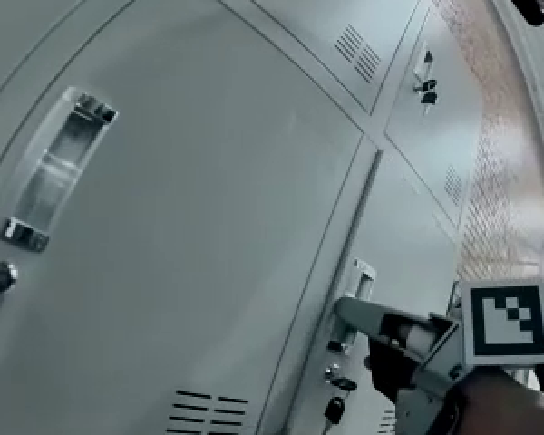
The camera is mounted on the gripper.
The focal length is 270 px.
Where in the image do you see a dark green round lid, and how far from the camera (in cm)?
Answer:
No dark green round lid in view, so I can't say.
how far is point 236,345 from the handle at 358,283 in real life
Reply in plain English.
Answer:
I get 15.3 cm.
camera to the key at 330,410 distance pls
Reply in plain English.
Answer:
The camera is 23.8 cm from the key at 330,410.
